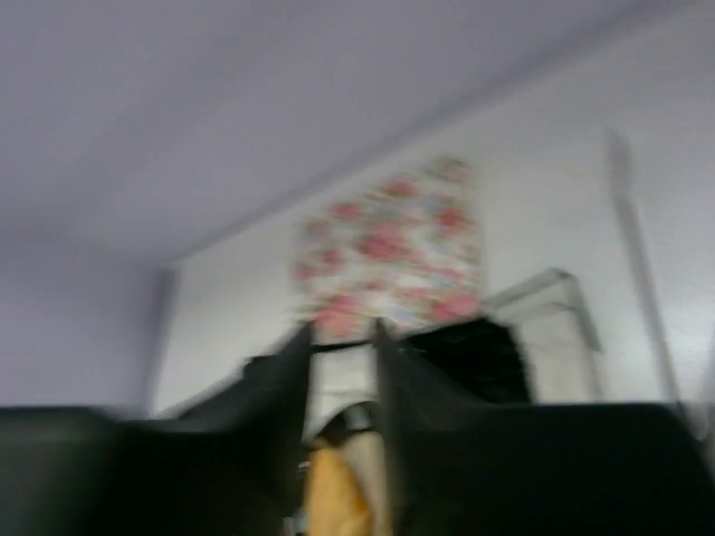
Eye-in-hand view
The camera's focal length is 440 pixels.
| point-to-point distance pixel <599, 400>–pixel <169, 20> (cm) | 60.6 |
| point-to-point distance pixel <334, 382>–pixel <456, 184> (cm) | 31.6 |
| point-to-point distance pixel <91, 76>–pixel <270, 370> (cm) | 65.3 |
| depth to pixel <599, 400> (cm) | 38.6 |
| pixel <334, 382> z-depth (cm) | 59.7 |
